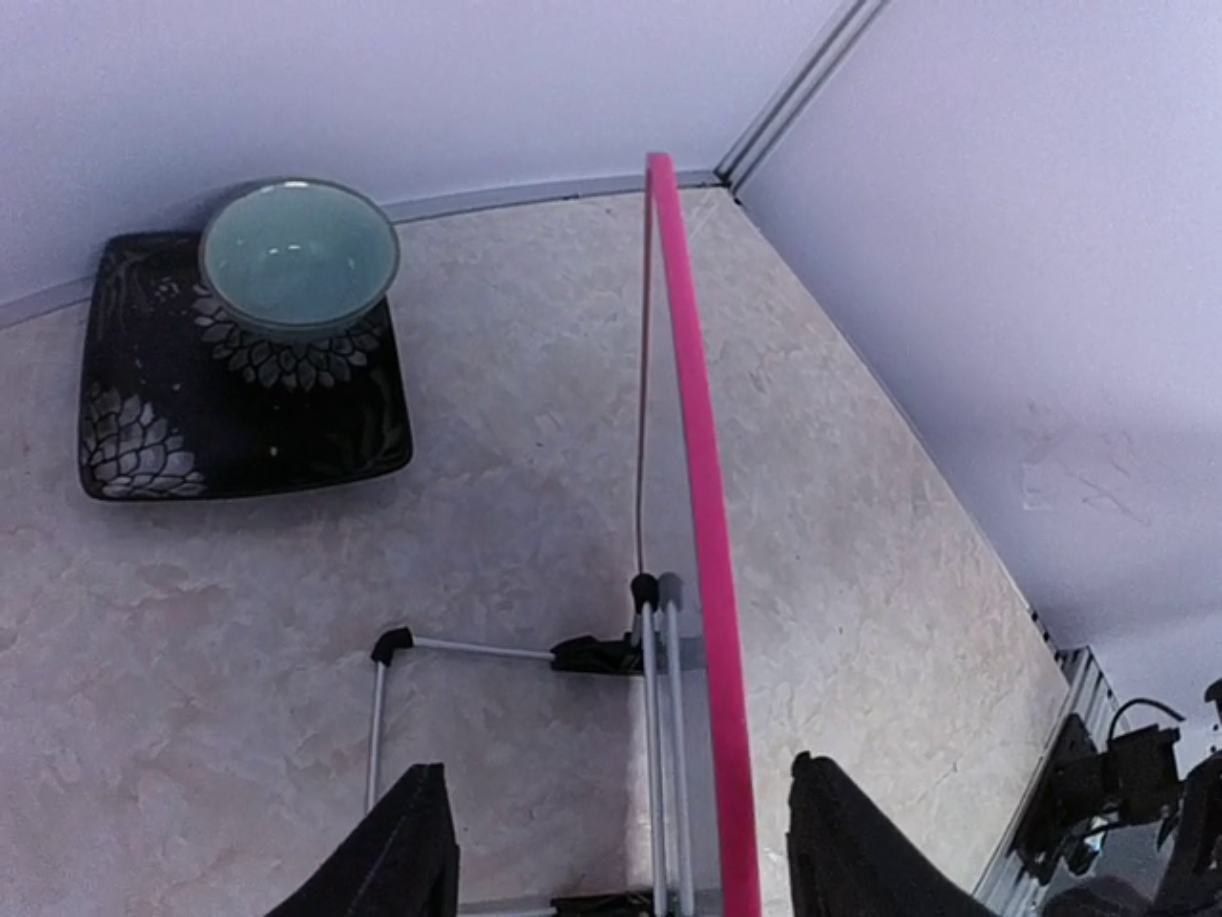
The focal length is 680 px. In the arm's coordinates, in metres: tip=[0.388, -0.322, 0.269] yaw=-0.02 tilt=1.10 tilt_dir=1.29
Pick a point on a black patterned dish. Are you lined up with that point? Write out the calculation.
Black patterned dish: at (201, 409)
Going straight down, the gripper lands at: (384, 824)
Error right in the picture ≈ -0.140 m
Error up in the picture ≈ 0.204 m
Picture right, in the arm's axes = (cos(yaw), sin(yaw)) = (cos(-0.02), sin(-0.02)) = (1.000, -0.020)
Picture up, in the arm's axes = (-sin(yaw), cos(yaw)) = (0.020, 1.000)
Move = error right * picture right + error up * picture up = -0.140 * (1.000, -0.020) + 0.204 * (0.020, 1.000) = (-0.136, 0.207) m
Goal = tip + move = (0.388, -0.322) + (-0.136, 0.207) = (0.252, -0.115) m
Length of the move = sqrt((-0.136)^2 + 0.207^2) = 0.248 m
Lined up (within 0.02 m)? 0.248 >= 0.02, so no
